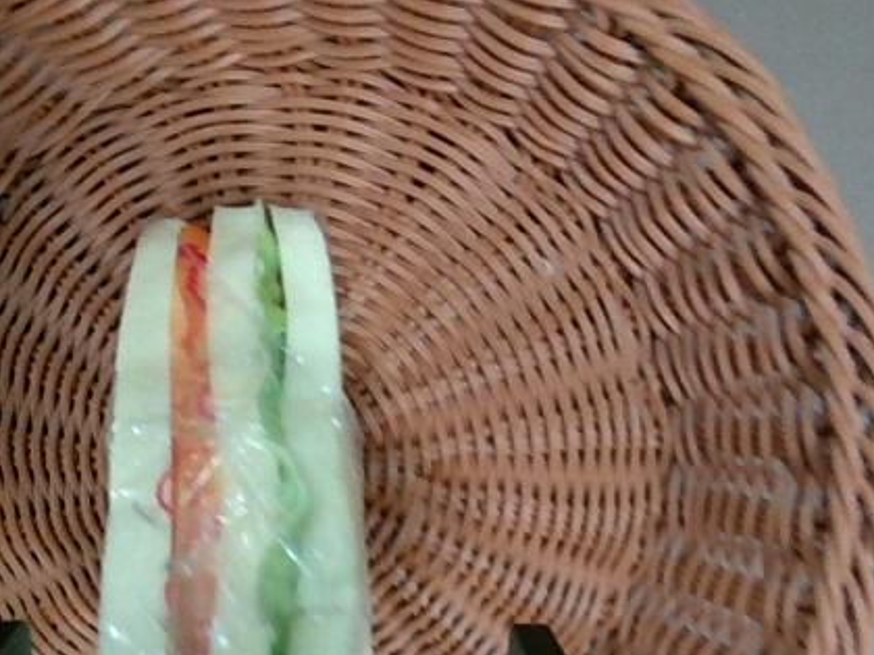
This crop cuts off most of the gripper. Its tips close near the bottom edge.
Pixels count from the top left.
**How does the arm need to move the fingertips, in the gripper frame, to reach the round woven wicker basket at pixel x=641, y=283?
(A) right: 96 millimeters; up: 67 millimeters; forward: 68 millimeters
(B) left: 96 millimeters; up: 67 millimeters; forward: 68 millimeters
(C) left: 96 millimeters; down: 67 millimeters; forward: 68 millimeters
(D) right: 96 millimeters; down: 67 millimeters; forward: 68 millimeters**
A

